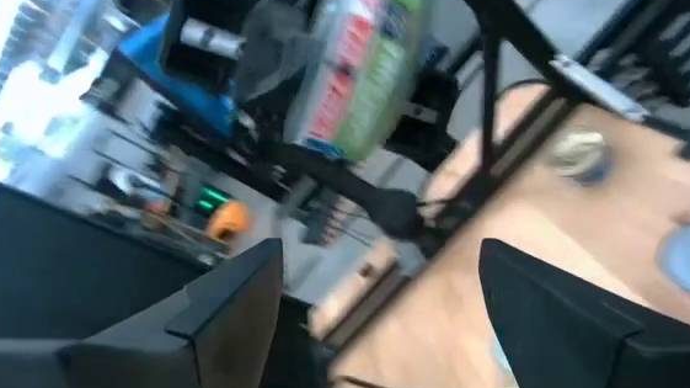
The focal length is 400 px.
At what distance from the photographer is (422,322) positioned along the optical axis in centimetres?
73.0

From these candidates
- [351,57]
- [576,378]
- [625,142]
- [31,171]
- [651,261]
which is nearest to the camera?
[576,378]

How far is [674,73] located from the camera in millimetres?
661

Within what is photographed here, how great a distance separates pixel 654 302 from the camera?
0.459 metres

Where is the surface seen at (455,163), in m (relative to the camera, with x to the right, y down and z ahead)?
(0.242, -0.067, 0.866)

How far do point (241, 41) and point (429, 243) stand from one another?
24.42 inches

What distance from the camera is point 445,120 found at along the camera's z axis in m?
0.279

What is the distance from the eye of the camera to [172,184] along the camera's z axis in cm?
466.4

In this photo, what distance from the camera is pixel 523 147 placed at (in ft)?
2.361

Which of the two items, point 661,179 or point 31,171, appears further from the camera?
point 31,171

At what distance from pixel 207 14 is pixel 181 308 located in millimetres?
212

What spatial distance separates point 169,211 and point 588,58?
4613 mm

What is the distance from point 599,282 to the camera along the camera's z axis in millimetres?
517

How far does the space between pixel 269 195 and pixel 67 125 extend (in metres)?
3.888

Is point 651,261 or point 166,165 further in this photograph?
point 166,165

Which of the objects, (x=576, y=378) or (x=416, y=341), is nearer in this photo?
(x=576, y=378)

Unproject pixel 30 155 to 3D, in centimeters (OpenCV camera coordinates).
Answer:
(-301.1, -36.5, 379.9)

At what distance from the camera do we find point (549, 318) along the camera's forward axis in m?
0.080

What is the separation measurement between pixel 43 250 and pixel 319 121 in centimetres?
176.6

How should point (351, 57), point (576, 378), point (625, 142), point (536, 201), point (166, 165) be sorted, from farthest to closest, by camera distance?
point (166, 165)
point (536, 201)
point (625, 142)
point (351, 57)
point (576, 378)

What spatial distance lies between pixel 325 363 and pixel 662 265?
2.135ft

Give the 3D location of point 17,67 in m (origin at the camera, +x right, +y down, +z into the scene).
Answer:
(-2.997, -1.161, 3.626)

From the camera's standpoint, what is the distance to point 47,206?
1.585 meters
